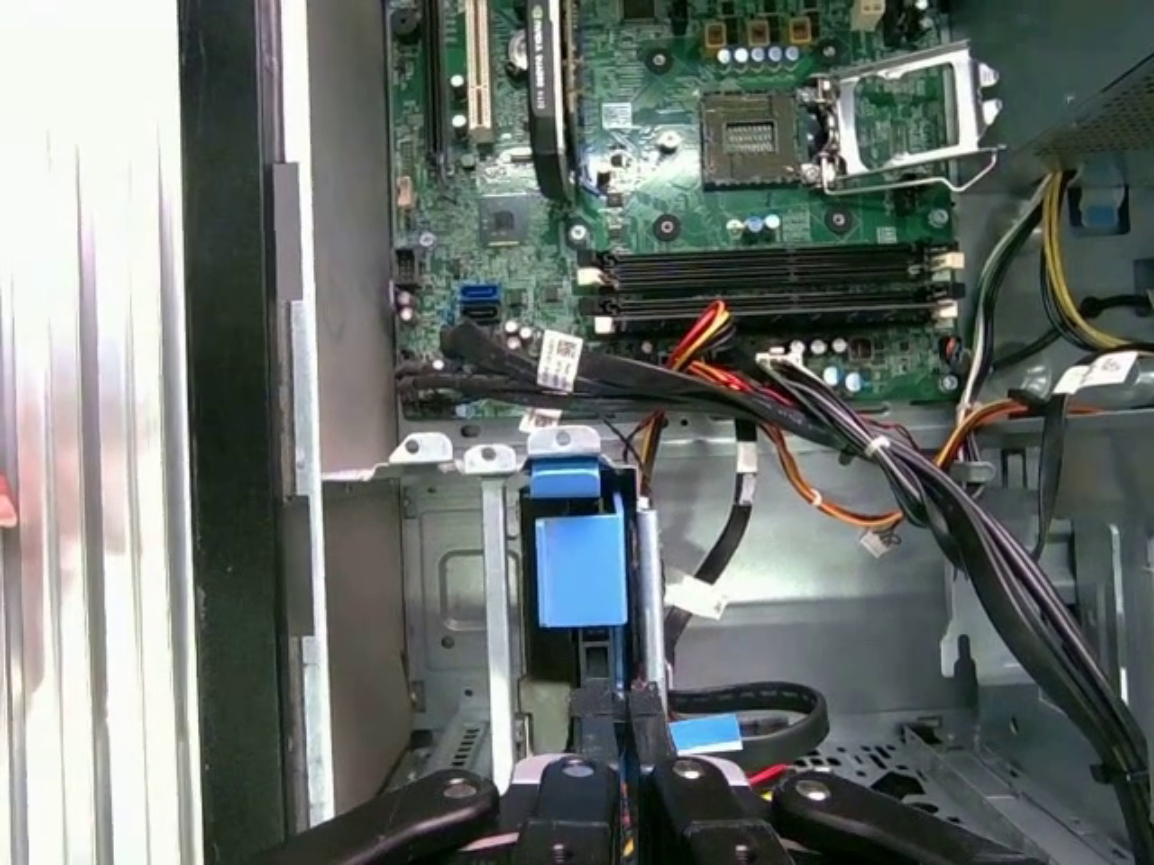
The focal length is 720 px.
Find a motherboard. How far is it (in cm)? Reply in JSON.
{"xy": [606, 170], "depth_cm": 31.0}
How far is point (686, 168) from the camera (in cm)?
31.0
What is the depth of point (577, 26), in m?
0.31
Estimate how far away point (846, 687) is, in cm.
32.1
